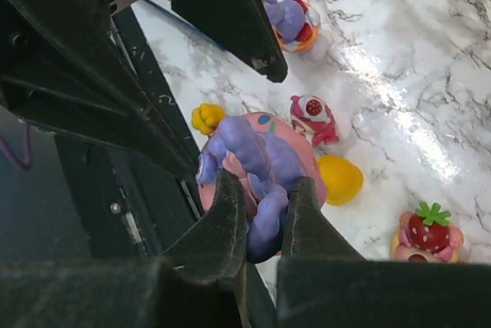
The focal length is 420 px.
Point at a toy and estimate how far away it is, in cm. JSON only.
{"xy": [427, 238], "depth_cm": 29.7}
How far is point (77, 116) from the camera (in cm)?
17.4
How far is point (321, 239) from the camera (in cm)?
8.7
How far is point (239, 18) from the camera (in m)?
0.209
